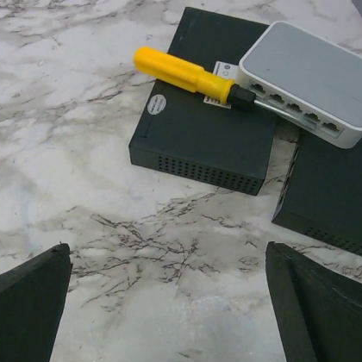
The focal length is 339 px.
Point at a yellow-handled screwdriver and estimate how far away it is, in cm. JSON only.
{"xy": [183, 76], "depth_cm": 25.2}
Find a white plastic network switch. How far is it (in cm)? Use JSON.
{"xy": [318, 82], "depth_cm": 24.3}
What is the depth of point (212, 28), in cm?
29.3
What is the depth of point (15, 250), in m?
0.23
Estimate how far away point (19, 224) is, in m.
0.24
